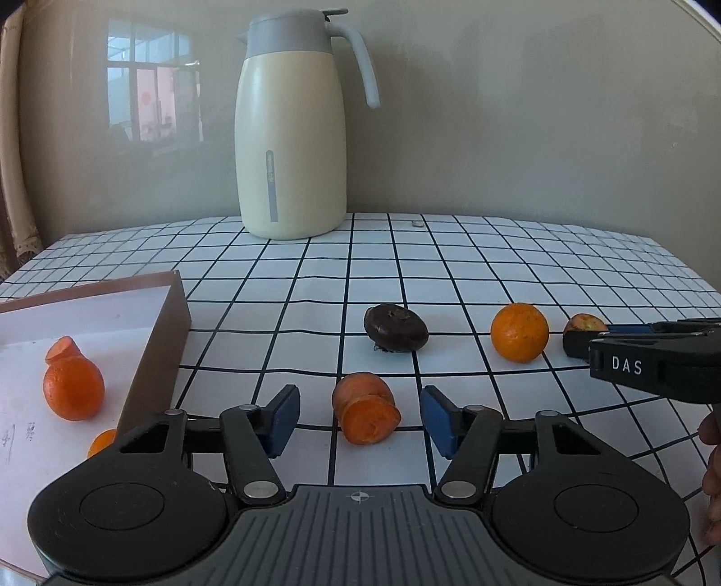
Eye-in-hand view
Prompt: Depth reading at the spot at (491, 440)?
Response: 79 millimeters

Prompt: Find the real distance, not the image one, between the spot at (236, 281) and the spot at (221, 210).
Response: 239 millimeters

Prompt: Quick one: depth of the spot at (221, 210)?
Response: 469 millimeters

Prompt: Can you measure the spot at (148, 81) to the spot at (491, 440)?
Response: 592 millimeters

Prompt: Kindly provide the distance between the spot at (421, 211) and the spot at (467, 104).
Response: 175 millimeters

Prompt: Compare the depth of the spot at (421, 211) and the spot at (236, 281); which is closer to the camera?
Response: the spot at (236, 281)

